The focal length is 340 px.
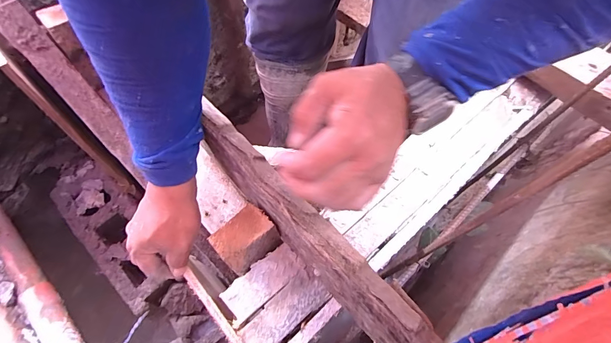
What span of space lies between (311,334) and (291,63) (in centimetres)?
48.8

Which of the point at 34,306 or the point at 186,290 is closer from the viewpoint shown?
the point at 34,306

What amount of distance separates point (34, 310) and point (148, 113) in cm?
50.2

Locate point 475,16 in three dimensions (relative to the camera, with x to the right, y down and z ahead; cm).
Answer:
(13.2, -12.1, 26.4)

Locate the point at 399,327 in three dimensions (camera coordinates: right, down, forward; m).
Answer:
(0.081, 0.135, 0.294)

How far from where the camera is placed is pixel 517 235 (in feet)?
1.729

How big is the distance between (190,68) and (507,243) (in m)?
0.521

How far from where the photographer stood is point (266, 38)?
60.3cm

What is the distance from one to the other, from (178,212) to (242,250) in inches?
3.32

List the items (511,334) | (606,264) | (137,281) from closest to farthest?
(511,334) → (606,264) → (137,281)

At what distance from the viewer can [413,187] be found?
456mm

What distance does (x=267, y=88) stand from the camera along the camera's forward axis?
29.06 inches

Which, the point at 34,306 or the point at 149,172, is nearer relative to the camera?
the point at 149,172

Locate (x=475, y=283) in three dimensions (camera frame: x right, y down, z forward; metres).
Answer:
(0.267, 0.176, 0.532)

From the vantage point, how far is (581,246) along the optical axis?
36.9 centimetres

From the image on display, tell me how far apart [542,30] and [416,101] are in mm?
100

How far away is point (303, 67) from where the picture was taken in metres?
0.682

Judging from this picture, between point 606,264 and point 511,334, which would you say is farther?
point 606,264

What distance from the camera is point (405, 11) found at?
428 mm

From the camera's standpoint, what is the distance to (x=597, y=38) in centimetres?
24.7

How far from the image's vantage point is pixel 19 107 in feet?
2.736

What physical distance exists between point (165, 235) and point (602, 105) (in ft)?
1.972

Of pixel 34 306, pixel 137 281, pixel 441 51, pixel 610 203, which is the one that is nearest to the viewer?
pixel 441 51
